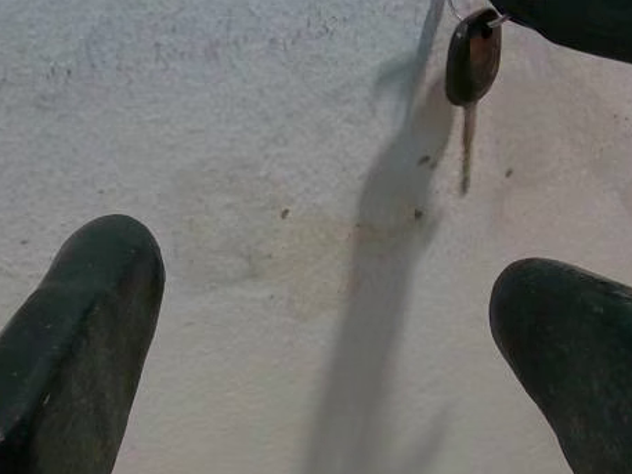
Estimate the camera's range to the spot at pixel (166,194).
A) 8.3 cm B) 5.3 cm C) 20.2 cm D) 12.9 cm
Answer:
C
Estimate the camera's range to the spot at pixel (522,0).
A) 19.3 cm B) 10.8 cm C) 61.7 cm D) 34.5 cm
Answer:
A
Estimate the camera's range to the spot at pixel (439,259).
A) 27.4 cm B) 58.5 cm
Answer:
A
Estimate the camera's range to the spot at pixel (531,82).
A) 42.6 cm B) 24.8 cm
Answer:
B
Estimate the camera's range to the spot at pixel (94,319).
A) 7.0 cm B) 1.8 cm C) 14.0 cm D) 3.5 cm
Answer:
A
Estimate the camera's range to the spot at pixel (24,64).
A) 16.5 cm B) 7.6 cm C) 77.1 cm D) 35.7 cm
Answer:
A
